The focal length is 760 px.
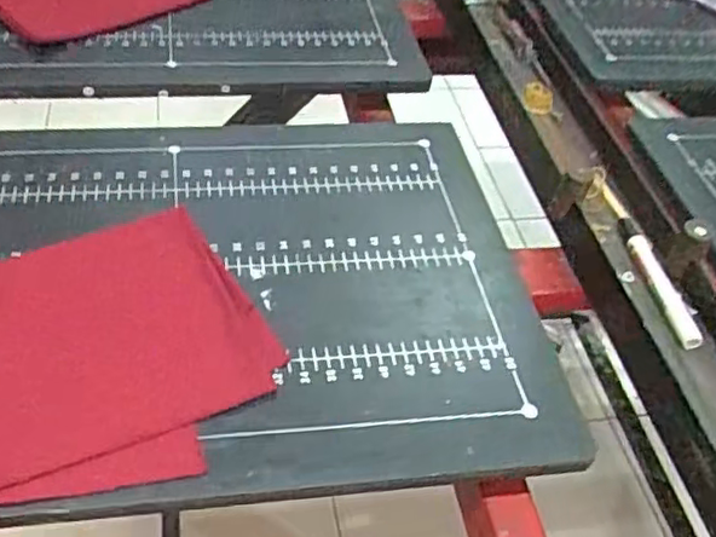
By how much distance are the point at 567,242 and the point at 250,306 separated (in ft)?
0.994

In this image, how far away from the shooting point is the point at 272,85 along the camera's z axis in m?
0.855

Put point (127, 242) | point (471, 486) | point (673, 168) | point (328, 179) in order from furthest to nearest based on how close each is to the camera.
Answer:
point (673, 168), point (328, 179), point (127, 242), point (471, 486)

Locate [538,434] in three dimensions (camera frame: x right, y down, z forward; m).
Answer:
(0.130, 0.120, 0.551)

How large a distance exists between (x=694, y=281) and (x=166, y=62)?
1.977ft

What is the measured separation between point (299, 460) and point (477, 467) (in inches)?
4.84

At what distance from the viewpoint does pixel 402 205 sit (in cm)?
72.3

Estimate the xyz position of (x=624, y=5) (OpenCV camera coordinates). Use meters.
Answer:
(0.374, -0.370, 1.086)

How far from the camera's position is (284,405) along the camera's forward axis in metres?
0.540

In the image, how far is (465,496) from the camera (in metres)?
0.559

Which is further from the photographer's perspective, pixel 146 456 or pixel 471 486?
pixel 471 486

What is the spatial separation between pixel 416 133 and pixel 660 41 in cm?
40.3

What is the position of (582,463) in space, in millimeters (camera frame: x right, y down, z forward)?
(160, 139, 549)

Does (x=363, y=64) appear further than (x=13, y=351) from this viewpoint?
Yes

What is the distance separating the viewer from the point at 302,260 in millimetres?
645

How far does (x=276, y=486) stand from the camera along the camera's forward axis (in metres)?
0.499

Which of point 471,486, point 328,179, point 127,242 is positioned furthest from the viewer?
point 328,179

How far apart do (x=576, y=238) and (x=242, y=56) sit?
16.95 inches

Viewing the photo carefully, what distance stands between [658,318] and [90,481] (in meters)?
0.457

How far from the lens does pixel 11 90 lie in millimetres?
805

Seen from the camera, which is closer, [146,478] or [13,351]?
[146,478]

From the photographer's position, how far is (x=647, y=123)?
856 mm

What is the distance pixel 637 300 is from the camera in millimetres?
652
